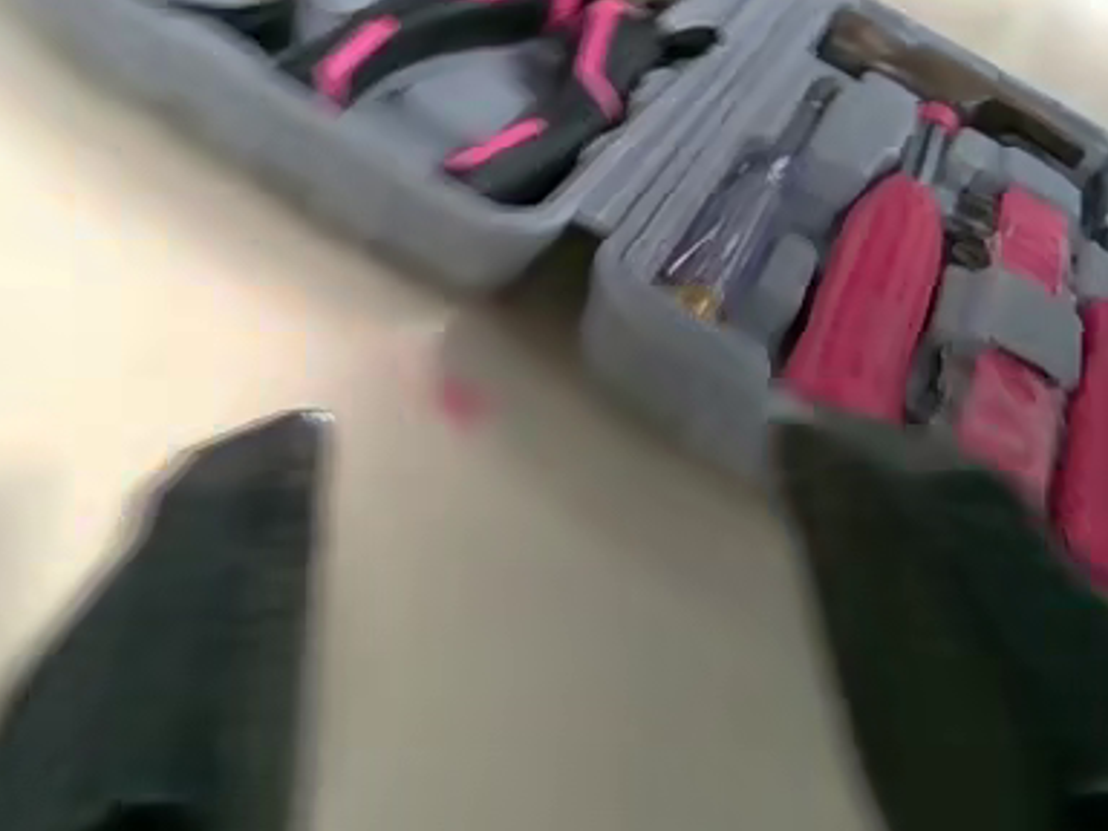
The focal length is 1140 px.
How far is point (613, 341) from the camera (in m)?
0.19
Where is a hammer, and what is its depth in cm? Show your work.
Pixel: (858, 44)
Opposite edges: (826, 30), (1079, 148)
Apparent size = √((1079 - 826)² + (148 - 30)²) = 279 px
True size ≈ 7.3 cm
Distance = focal length × true size / apparent size = 1140 × 7.3 / 279 = 29.8 cm
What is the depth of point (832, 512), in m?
0.09
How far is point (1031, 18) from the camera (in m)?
0.42
